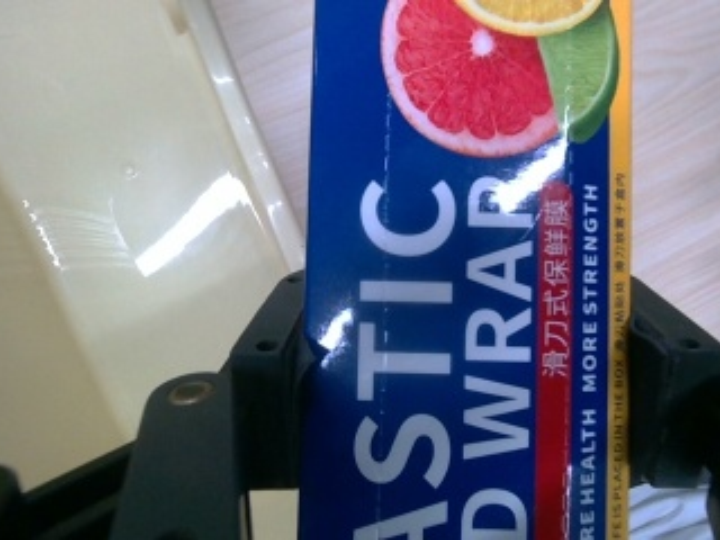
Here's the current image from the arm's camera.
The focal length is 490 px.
(1) distance from camera to the surface at (x=559, y=291)?
[1] 11.3 cm
[2] 7.6 cm
Solution: 2
(2) Which is further off, the surface at (x=484, y=235) or the surface at (x=88, y=230)?
[1] the surface at (x=484, y=235)
[2] the surface at (x=88, y=230)
Solution: 2
(3) What's the z-distance of the surface at (x=392, y=59) from the camera?
[1] 14.2 cm
[2] 4.5 cm
[3] 8.0 cm
[4] 25.2 cm
Solution: 3
(4) Work out how far the surface at (x=399, y=266) is from the camera's viewpoint.
[1] 7.8 cm
[2] 5.4 cm
Solution: 1
(5) quick q: the surface at (x=451, y=46) under 5 cm from the cam?
[1] No
[2] Yes
Solution: 1
(6) how far the surface at (x=399, y=266) from the surface at (x=451, y=46)
[1] 0.6 cm
[2] 1.1 cm
[3] 2.0 cm
[4] 3.7 cm
Solution: 4
